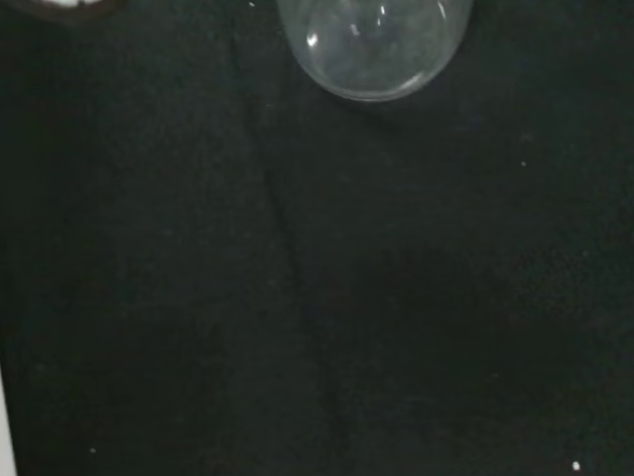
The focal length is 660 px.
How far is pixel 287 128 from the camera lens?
0.18 metres

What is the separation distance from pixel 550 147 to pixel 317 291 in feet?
0.24

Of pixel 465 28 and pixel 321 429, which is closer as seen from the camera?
pixel 321 429

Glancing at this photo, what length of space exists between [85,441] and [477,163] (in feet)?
0.41

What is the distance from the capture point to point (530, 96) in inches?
7.13

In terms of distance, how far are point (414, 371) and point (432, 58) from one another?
0.08 metres

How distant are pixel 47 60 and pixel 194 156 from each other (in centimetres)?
5.5

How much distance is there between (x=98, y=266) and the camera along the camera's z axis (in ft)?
0.58

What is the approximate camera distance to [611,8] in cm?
18.7

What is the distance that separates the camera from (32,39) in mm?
197

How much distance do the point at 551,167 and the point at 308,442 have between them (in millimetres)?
95

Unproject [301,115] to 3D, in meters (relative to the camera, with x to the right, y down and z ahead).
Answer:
(-0.004, -0.034, 0.184)

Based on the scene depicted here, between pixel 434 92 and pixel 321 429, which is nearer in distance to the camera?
pixel 321 429

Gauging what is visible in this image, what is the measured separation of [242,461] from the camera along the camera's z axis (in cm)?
16.1

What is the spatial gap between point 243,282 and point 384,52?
0.07 m

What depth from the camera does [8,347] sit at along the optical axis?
6.80 inches

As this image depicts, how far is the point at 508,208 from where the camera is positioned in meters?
0.17

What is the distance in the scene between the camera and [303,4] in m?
0.17

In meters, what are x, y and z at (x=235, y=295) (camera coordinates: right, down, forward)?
(-0.021, 0.015, 0.172)

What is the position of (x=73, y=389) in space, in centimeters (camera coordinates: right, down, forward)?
(-6.2, 3.9, 16.9)

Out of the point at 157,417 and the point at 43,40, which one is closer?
the point at 157,417
